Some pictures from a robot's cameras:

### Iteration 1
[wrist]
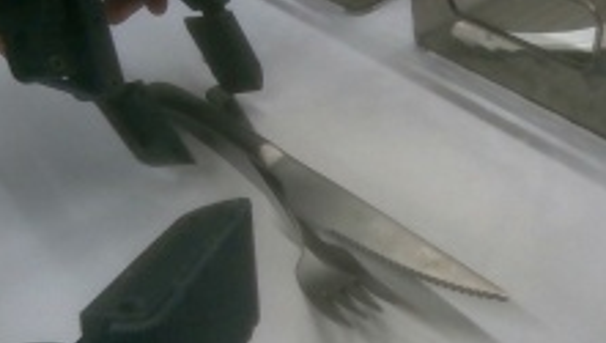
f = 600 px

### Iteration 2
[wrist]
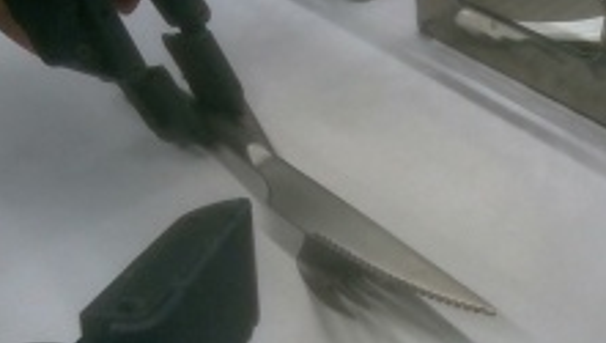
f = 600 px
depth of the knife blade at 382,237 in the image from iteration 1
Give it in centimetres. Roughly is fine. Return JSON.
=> {"answer_cm": 24}
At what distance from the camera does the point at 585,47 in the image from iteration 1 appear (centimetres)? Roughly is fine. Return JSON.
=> {"answer_cm": 23}
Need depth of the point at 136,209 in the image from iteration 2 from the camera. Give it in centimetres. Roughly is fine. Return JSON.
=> {"answer_cm": 26}
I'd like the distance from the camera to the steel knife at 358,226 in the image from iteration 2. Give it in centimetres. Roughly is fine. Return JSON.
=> {"answer_cm": 23}
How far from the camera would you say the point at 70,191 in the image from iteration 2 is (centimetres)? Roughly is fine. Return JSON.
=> {"answer_cm": 28}
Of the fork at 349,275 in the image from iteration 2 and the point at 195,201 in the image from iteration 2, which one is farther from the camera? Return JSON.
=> {"answer": "point at 195,201 in the image from iteration 2"}
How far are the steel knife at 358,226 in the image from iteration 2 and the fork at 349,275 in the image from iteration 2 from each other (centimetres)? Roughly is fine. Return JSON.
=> {"answer_cm": 2}
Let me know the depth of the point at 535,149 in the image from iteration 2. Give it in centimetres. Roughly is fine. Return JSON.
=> {"answer_cm": 25}
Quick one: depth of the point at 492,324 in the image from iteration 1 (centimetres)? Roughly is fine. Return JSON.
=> {"answer_cm": 20}
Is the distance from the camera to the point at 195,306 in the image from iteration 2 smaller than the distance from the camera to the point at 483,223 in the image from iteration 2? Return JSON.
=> {"answer": true}
